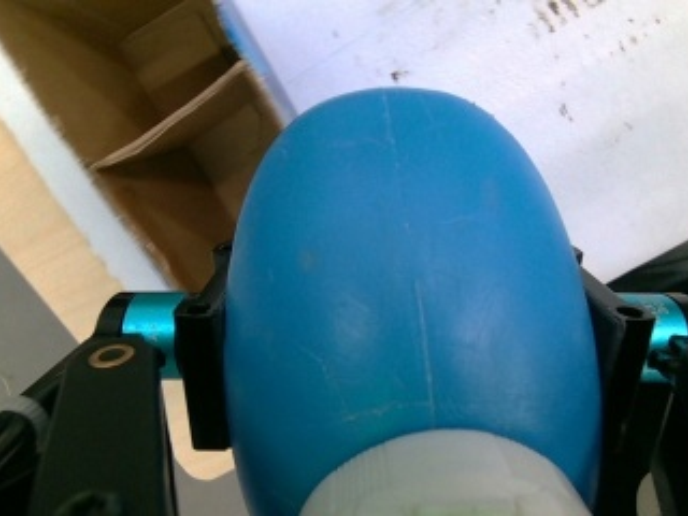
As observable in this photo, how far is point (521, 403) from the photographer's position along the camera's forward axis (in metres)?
0.067

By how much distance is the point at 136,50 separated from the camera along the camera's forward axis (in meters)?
0.373

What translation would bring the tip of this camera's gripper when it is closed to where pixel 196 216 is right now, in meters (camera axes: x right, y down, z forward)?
(-0.116, -0.037, 0.220)

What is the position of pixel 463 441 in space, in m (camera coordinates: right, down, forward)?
(0.015, 0.024, 0.060)

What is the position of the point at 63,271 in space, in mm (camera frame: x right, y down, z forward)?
(-264, 13, 440)

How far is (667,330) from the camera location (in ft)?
0.274

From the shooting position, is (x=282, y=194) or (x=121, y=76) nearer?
(x=282, y=194)

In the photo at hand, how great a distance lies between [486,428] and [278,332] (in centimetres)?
3.3

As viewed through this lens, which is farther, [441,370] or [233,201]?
[233,201]

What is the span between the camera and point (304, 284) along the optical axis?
0.073 m

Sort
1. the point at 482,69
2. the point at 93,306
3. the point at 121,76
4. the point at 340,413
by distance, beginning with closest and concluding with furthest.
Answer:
the point at 340,413
the point at 121,76
the point at 482,69
the point at 93,306

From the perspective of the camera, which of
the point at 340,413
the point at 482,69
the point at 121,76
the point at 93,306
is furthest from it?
the point at 93,306

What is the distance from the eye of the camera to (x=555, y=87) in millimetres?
384

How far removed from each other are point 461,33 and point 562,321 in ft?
1.177

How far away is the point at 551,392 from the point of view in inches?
2.74

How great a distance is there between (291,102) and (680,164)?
1.115ft

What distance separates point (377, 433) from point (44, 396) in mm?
52

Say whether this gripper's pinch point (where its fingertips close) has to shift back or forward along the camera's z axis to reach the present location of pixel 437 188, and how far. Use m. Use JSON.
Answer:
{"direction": "back", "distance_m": 0.036}

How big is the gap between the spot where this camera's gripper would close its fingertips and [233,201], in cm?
31.5

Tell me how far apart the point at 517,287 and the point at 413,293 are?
17 mm

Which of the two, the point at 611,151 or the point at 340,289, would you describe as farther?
the point at 611,151

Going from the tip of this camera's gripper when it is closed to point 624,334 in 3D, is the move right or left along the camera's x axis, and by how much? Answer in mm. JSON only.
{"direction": "right", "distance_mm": 36}

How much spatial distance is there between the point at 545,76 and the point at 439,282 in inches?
14.91

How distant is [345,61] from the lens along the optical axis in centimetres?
37.8

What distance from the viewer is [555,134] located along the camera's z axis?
39.4cm

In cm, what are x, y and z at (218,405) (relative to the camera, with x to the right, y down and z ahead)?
(-2.3, 2.7, 8.6)

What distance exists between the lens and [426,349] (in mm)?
67
